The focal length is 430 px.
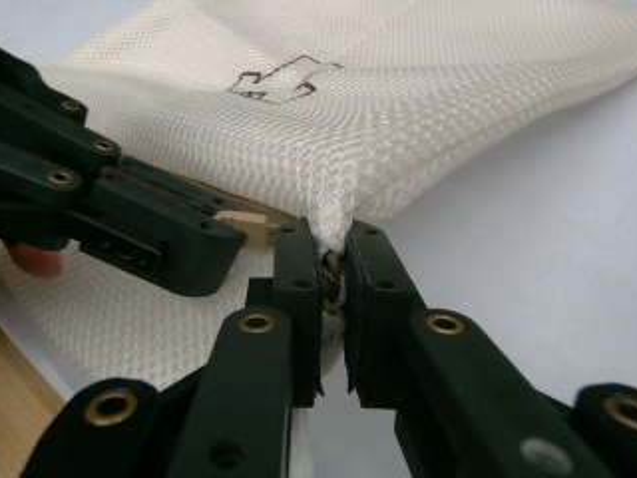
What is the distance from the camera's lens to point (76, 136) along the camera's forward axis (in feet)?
0.381

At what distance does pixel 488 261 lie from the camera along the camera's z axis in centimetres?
17.5

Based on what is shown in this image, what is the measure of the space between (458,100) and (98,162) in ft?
0.380

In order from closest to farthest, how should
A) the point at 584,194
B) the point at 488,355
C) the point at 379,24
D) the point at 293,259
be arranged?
the point at 488,355
the point at 293,259
the point at 584,194
the point at 379,24

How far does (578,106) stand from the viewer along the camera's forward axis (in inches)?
8.99

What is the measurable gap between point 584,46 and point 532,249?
14.3 cm

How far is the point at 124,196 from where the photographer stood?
0.301ft

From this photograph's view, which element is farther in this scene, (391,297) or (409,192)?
(409,192)

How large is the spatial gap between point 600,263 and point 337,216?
0.124 m

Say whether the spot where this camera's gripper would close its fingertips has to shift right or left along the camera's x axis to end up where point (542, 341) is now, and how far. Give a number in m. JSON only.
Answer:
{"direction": "right", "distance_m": 0.077}

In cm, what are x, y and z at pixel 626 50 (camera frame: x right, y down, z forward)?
(16.2, -9.9, 23.9)

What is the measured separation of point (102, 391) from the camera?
0.057 metres

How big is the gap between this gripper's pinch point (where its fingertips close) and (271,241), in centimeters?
1.4

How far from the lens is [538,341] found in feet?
0.510

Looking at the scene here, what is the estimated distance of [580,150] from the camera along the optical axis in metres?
0.210

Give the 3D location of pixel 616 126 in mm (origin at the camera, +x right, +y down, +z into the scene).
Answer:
(143, -54, 218)

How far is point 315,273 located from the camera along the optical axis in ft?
0.268

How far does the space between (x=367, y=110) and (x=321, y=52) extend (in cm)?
12.9

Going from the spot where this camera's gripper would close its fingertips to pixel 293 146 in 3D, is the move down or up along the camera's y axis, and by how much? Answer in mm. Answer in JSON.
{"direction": "up", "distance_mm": 32}

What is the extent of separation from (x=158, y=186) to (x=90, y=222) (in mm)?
18

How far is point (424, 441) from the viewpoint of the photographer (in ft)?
0.219

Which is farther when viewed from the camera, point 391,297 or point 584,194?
point 584,194

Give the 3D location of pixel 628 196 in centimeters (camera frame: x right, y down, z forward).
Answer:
(13.1, -1.8, 19.2)

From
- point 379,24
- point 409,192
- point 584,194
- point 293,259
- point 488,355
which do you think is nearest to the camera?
point 488,355

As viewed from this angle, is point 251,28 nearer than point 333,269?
No

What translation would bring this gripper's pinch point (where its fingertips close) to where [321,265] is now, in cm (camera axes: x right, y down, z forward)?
(0.0, 0.0, -1.0)
